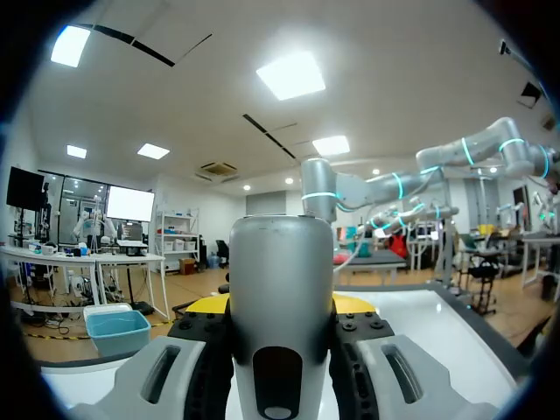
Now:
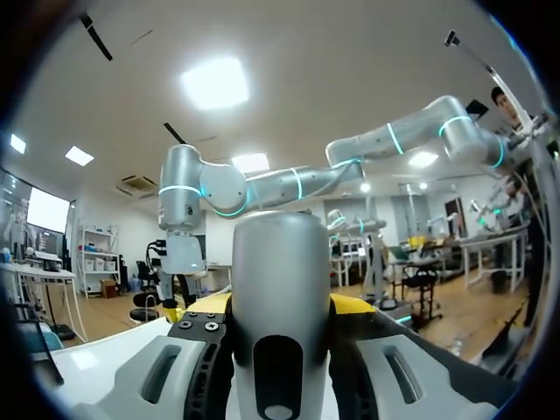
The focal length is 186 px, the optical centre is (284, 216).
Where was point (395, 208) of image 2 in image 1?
[467, 192]
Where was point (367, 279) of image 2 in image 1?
[439, 264]
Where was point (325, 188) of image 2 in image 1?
[418, 190]
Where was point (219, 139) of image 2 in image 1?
[299, 125]
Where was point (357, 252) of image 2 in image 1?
[430, 235]
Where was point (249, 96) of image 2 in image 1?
[326, 86]
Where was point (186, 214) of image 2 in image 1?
[331, 214]
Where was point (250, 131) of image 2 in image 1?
[329, 117]
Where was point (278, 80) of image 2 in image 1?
[350, 69]
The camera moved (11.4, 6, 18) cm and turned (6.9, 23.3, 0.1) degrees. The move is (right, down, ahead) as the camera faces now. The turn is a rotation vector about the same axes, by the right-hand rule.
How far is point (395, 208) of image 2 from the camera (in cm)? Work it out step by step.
In image 1: (467, 192)
Lens distortion: too large to triangulate
Estimated depth ≈ 513.4 cm
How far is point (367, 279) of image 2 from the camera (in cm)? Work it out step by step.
In image 1: (439, 264)
Lens distortion: too large to triangulate
Estimated depth ≈ 172.0 cm
